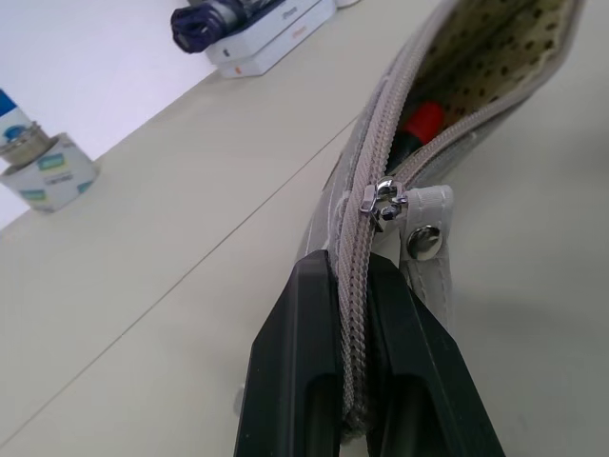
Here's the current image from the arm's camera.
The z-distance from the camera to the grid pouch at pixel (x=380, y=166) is 8.3 cm.
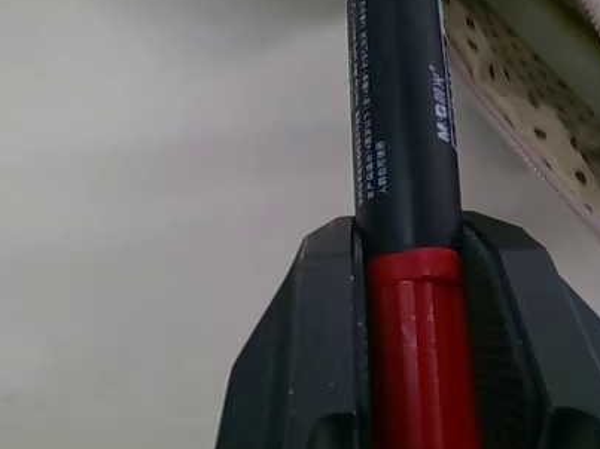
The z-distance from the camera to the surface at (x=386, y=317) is 8.1 cm.
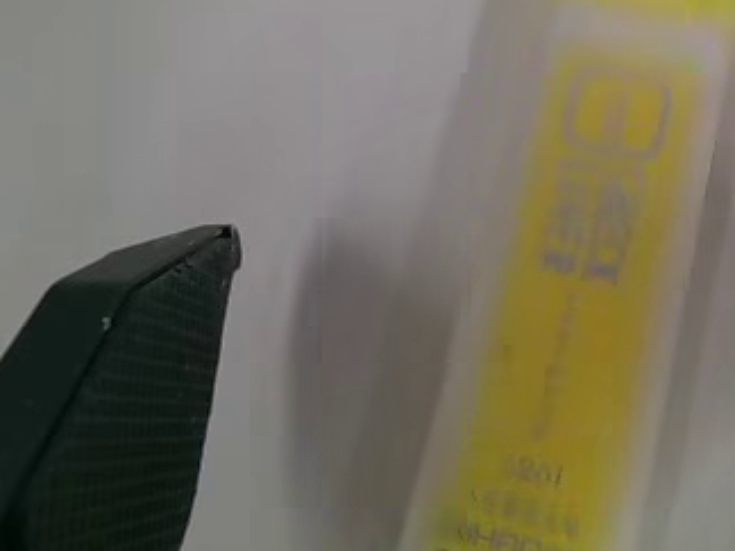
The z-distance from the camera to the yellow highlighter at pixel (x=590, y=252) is 10.3 cm.
